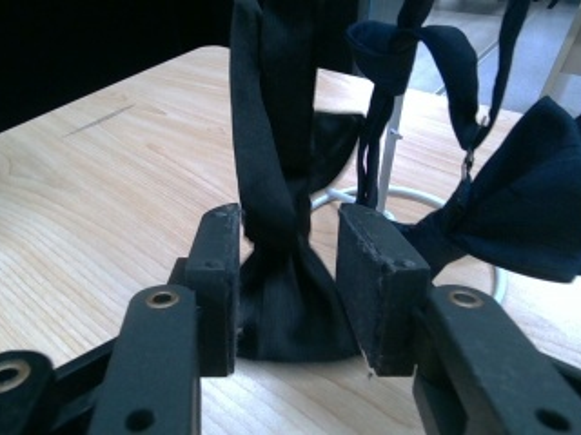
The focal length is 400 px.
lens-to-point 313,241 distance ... 27.1 cm
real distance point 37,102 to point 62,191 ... 85.5 cm
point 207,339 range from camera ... 7.8 cm
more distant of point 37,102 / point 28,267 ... point 37,102
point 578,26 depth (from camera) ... 115.8 cm
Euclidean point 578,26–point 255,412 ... 141.1 cm
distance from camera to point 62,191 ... 31.9 cm
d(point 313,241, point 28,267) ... 19.7 cm
